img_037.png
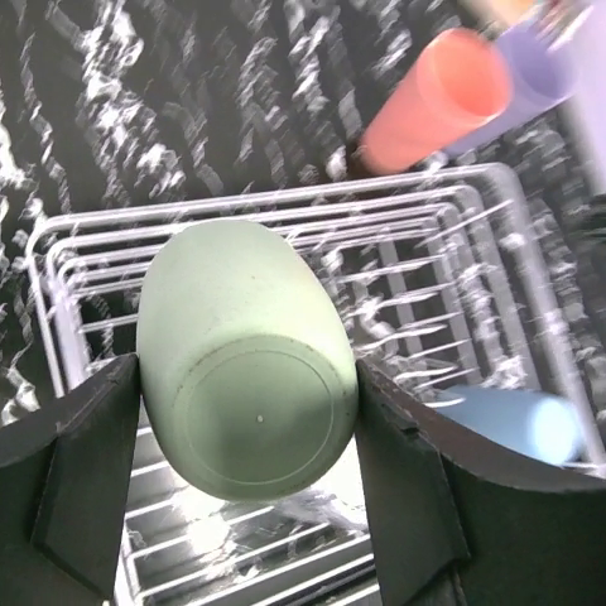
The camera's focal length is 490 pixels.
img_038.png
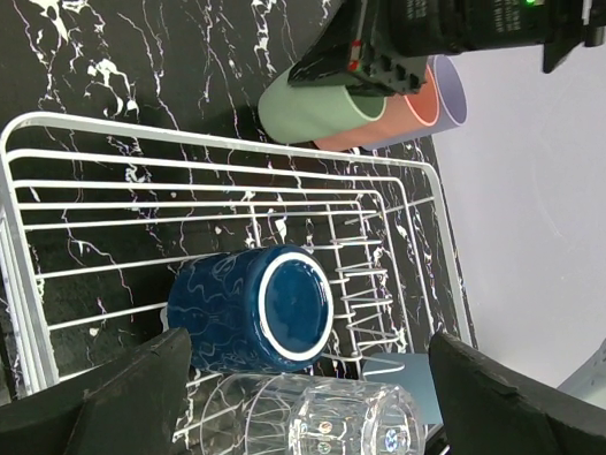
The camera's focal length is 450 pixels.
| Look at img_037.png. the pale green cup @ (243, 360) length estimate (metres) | 0.089 |
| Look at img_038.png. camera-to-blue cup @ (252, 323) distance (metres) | 0.263 |
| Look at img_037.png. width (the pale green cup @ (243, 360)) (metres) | 0.054 |
